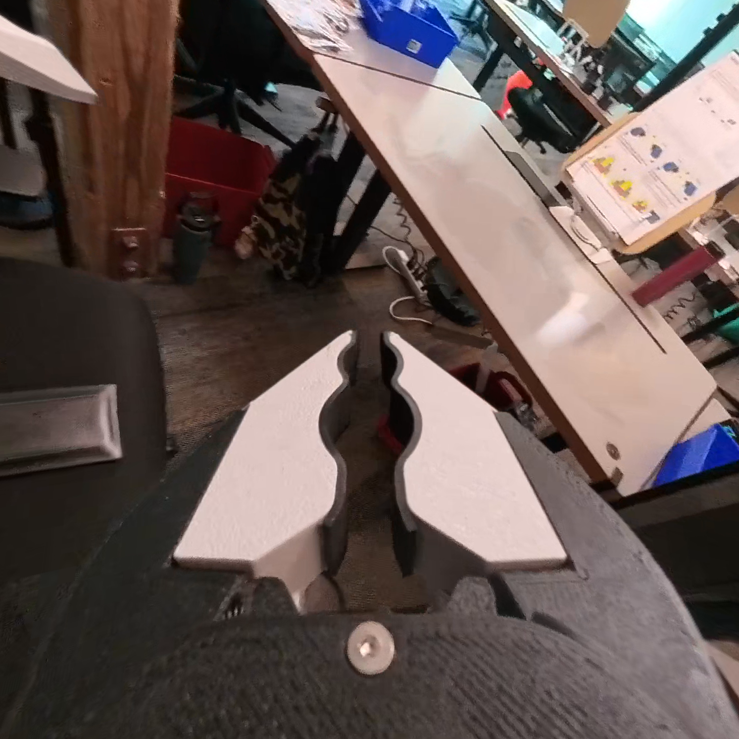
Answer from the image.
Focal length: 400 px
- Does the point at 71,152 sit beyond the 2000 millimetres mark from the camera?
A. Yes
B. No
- B
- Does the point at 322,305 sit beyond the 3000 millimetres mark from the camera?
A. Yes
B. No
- B
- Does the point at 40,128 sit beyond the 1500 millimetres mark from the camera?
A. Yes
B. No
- B
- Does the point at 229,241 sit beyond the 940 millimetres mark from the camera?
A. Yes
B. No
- A
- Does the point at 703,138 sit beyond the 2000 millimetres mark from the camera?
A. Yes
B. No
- B
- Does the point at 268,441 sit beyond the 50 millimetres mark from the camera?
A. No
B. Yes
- B
